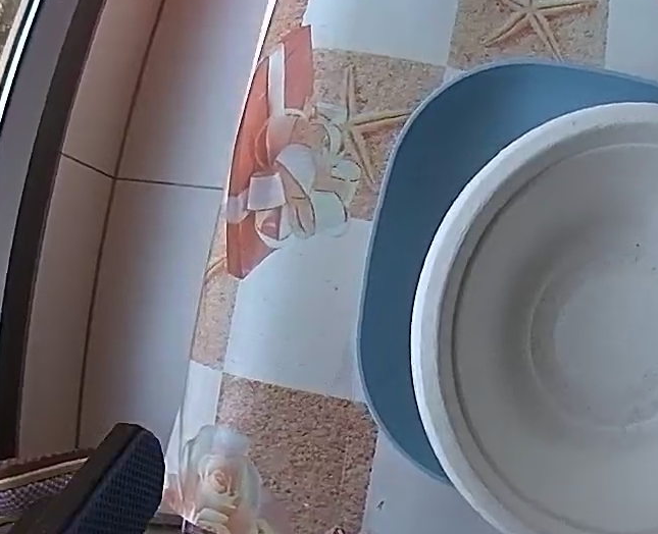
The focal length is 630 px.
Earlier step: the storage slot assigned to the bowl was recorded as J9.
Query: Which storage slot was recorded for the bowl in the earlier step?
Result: Slot J9
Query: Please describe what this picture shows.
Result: The picture shows a white round bowl resting on a blue tray-like object, on a table covering printed with starfish, flowers and a ribbon bow, with a tiled floor visible to the left.
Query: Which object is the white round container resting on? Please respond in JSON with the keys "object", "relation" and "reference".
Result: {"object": "white round container", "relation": "on", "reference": "blue tray-like object"}
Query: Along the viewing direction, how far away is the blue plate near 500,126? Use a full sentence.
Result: From the lens, the blue plate near 500,126 is about 0.200 m away.
